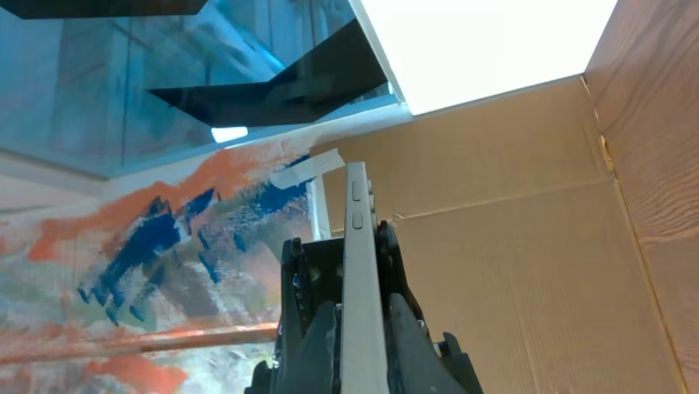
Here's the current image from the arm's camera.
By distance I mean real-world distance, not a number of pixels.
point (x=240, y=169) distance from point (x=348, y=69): 0.401m
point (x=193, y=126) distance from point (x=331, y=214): 0.569m
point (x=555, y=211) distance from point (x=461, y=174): 0.191m
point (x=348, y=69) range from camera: 0.816m
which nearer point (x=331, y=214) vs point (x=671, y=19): point (x=671, y=19)
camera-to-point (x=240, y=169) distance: 1.011m
